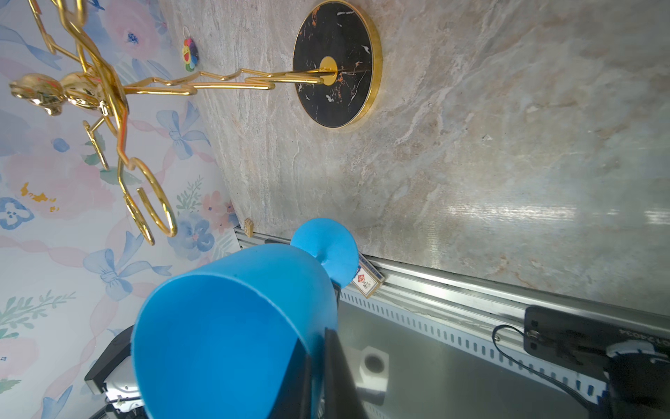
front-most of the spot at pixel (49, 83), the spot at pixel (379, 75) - The spot at pixel (49, 83).
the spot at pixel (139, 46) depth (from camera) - 65.6 cm.
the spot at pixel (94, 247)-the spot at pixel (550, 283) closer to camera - The spot at pixel (550, 283).
